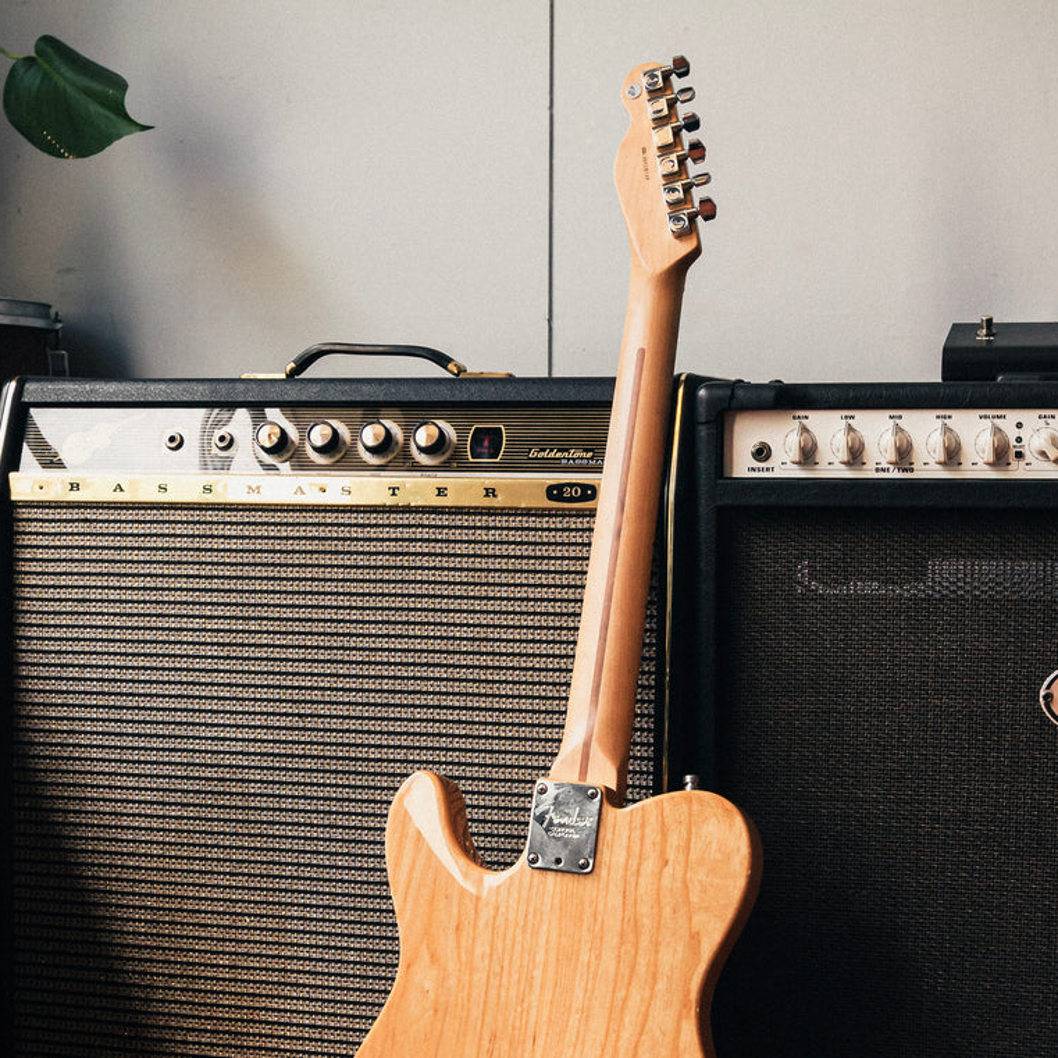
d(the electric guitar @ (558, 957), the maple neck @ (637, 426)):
0.41 metres
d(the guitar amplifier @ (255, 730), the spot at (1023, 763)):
0.62 metres
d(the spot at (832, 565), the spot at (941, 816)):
0.21 metres
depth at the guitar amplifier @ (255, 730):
1.74 metres
